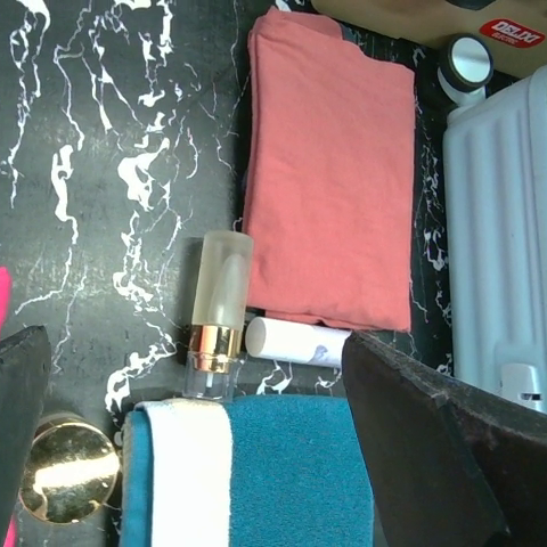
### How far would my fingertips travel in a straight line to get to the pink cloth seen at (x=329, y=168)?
The gap from the gripper tips to the pink cloth seen at (x=329, y=168) is around 301 millimeters.

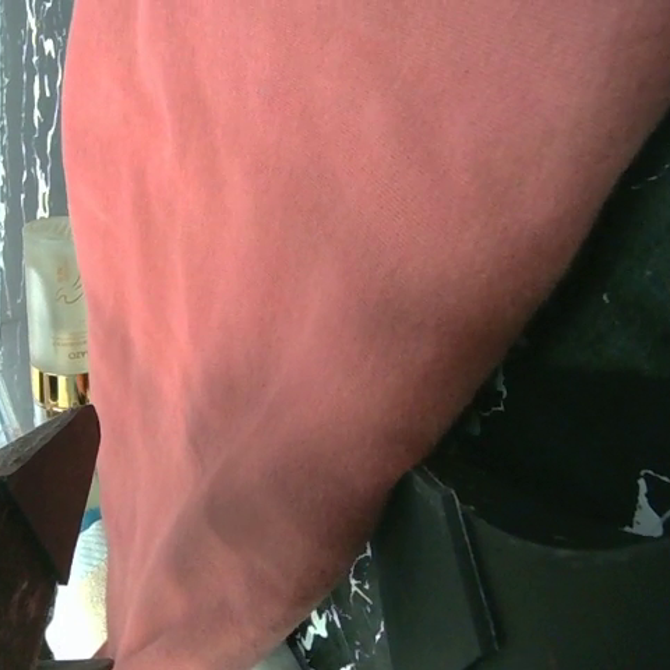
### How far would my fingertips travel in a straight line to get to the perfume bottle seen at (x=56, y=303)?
The gap from the gripper tips to the perfume bottle seen at (x=56, y=303) is around 156 millimeters.

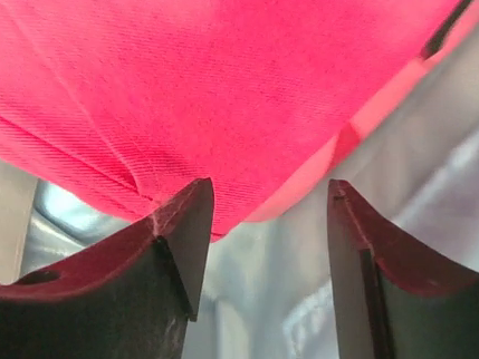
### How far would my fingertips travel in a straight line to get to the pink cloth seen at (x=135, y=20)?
The gap from the gripper tips to the pink cloth seen at (x=135, y=20) is around 75 millimeters.

